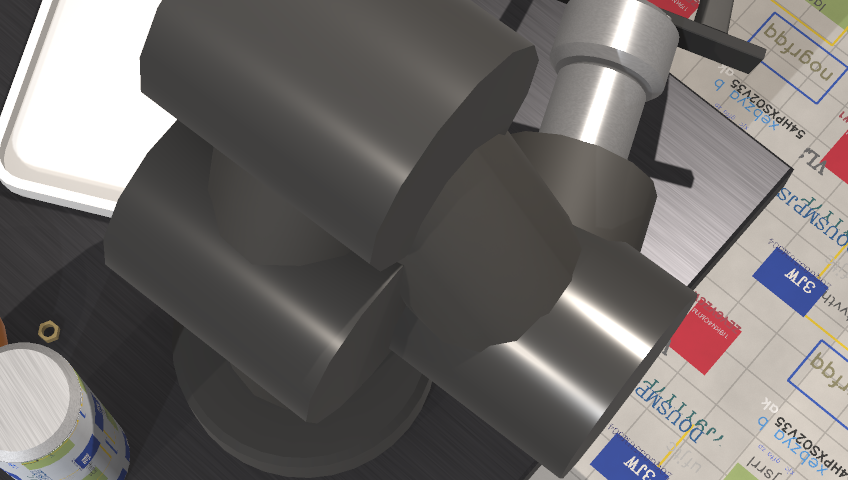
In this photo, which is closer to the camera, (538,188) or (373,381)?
(538,188)

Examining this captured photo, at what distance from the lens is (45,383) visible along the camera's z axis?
70.8 centimetres

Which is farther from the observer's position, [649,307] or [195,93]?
[649,307]

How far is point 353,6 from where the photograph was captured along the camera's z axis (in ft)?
1.861

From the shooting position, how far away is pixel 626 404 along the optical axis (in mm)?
1478

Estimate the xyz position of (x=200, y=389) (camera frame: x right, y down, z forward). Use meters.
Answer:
(-0.110, 0.073, 0.809)

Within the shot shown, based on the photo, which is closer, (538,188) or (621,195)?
(538,188)

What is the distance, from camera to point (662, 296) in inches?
26.97

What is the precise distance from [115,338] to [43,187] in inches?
3.52

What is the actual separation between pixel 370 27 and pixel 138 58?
1.196 feet

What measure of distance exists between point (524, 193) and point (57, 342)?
315 millimetres

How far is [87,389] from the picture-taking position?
735 millimetres

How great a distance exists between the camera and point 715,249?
86.9cm

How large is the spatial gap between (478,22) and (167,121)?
347mm

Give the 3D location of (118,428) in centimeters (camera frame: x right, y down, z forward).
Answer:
(-15.0, 9.3, 80.8)

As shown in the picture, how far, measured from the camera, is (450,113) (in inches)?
21.83

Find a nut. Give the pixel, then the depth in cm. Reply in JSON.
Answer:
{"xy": [44, 327], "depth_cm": 85.2}

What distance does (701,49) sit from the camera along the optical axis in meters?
0.776
